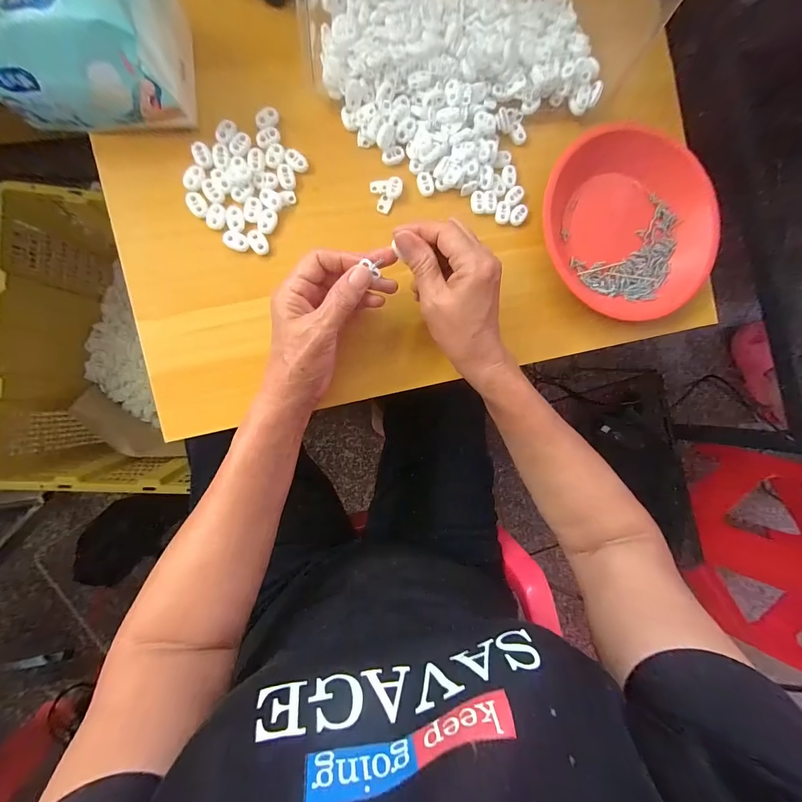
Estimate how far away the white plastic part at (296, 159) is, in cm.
33.5
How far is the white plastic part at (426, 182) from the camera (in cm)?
35.4
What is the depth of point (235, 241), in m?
0.323
